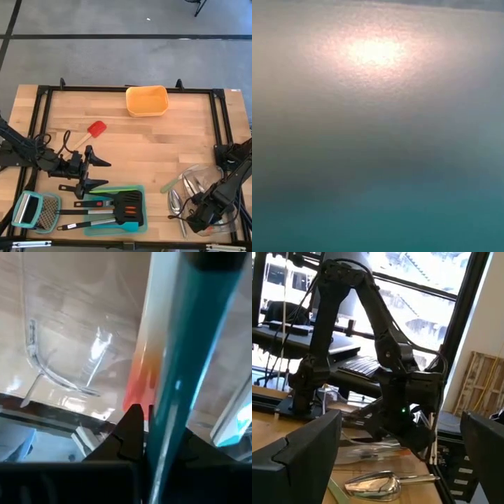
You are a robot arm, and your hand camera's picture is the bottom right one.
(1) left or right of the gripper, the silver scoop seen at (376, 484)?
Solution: left
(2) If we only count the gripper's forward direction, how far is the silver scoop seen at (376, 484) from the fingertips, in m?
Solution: 0.259
